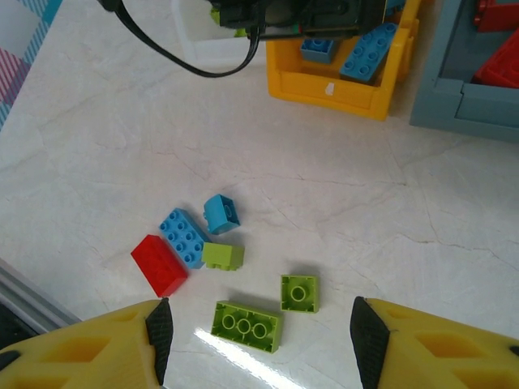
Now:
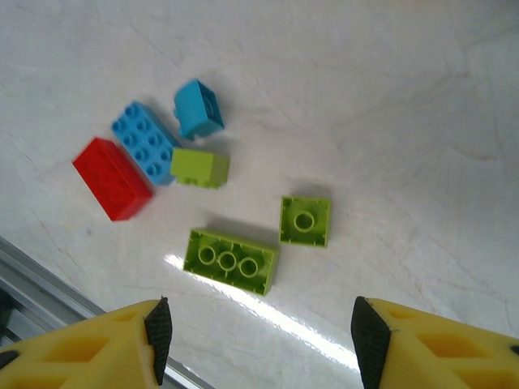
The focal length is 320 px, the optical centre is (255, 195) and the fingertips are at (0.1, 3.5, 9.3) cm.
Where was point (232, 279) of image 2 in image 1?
[248, 341]
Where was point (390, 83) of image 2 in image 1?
[354, 190]
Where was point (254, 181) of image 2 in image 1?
[262, 263]
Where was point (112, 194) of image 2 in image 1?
[158, 276]
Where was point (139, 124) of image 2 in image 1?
[179, 225]
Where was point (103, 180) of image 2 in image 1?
[152, 266]
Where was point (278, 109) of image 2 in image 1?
[277, 210]
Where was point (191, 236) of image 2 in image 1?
[217, 307]
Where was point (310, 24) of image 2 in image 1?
[296, 152]
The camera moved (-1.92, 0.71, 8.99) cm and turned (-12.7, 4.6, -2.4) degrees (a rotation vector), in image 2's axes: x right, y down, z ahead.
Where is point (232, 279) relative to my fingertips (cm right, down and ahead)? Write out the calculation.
Match in image 1: (248, 341)
Lens distortion: small
Corrected for the turn = (248, 341) rotated by (12.7, -4.6, 2.4) degrees = (219, 262)
Shift in y = 262 - 279 = -17 px
Pixels from centre = 262 - 195 = 67 px
Depth = (focal length · move down - pixels from centre · move ahead) / shift = (320 · 0.71 - 67 · 8.99) / (-17) = (227.2 - 602.33) / (-17) = -375.13 / (-17) = 22.1 cm
Right of the camera = (x - centre x) · depth / focal length = (232 - 255) · 22.1 / 320 = -1.6 cm
Down from the camera = (y - centre y) · depth / focal length = (279 - 195) · 22.1 / 320 = 5.8 cm
Offset = (right, down, depth) - fingertips = (-1.6, 5.8, 22.1) - (0.1, 3.5, 9.3) = (-1.7, 2.3, 12.8) cm
Between the fingers? no
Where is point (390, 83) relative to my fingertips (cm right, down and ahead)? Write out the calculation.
Match in image 1: (354, 190)
Lens distortion: small
Corrected for the turn = (354, 190) rotated by (12.7, -4.6, 2.4) degrees = (330, 122)
Shift in x = 330 - 390 = -60 px
Pixels from centre = 330 - 255 = 75 px
Depth = (focal length · move right - pixels from centre · move ahead) / shift = (320 · (-1.92) - 75 · 8.99) / (-60) = (-614.4 - 674.25) / (-60) = -1288.65 / (-60) = 21.5 cm
Right of the camera ≈ 9.2 cm
Down from the camera ≈ -7.7 cm
Offset = (right, down, depth) - fingertips = (9.2, -7.7, 21.5) - (0.1, 3.5, 9.3) = (9.1, -11.2, 12.2) cm
Between the fingers? no
